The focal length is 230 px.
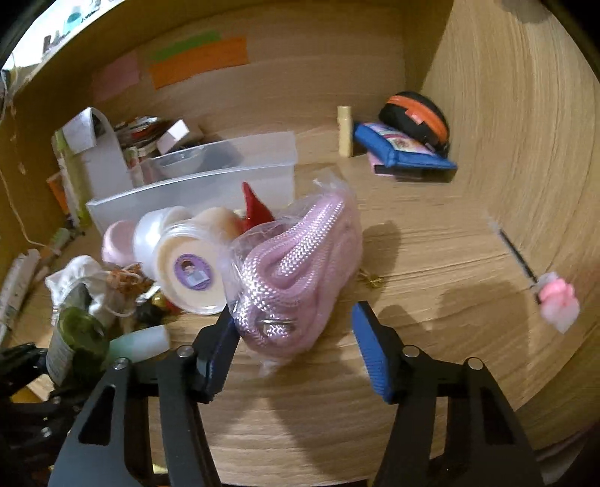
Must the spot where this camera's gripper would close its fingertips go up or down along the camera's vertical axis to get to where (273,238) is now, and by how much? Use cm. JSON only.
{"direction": "up", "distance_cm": 4.2}

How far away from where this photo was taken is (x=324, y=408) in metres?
0.103

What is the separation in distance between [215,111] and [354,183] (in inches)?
12.38

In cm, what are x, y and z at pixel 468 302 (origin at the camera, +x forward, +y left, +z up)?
(14.1, -13.5, -4.2)

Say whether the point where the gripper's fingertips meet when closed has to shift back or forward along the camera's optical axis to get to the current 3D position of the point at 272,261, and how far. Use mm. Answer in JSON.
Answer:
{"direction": "back", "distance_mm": 25}

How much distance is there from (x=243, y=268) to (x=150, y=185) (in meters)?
0.169

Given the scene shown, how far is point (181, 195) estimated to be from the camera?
202 millimetres

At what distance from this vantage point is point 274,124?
16.40 inches

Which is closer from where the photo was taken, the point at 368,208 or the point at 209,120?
the point at 368,208

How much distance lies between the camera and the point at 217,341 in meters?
0.082

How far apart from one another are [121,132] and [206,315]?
397 mm

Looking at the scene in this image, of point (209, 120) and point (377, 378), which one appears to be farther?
point (209, 120)

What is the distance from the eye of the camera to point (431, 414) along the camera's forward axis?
0.145ft

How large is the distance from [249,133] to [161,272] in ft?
1.243

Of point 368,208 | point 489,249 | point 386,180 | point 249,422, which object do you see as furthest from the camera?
point 386,180

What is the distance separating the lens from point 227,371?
0.082 meters

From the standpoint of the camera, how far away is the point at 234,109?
0.389 m

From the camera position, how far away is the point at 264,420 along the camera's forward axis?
0.327 ft

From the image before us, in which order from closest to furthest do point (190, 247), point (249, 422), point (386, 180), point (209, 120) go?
point (249, 422) → point (190, 247) → point (386, 180) → point (209, 120)

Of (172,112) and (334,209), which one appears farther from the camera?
(172,112)

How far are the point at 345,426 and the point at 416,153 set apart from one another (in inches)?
12.84

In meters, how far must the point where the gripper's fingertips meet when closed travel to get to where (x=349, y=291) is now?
0.055

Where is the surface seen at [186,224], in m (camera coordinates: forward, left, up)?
(0.133, 0.068, 0.016)

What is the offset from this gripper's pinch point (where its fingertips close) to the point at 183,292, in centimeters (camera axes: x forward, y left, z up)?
(2.1, 8.2, 0.5)

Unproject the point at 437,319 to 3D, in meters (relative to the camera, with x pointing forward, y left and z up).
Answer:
(0.136, -0.100, -0.050)

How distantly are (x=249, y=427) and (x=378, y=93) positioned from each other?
0.536m

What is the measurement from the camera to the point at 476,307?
0.136 meters
